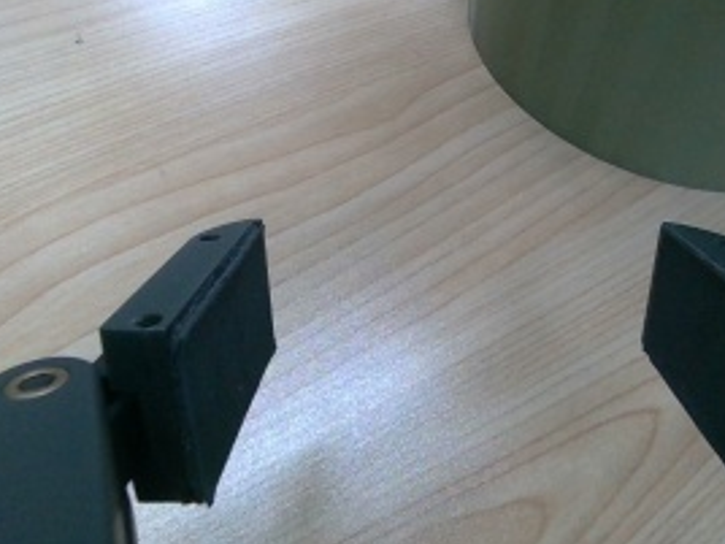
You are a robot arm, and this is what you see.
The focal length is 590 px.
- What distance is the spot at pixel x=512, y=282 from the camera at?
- about 16 centimeters
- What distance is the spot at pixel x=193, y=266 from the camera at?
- about 9 centimeters
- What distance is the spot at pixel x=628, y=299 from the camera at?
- about 16 centimeters
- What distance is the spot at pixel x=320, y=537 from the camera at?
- about 13 centimeters
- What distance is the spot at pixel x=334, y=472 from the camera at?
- about 14 centimeters
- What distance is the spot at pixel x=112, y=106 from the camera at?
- about 20 centimeters
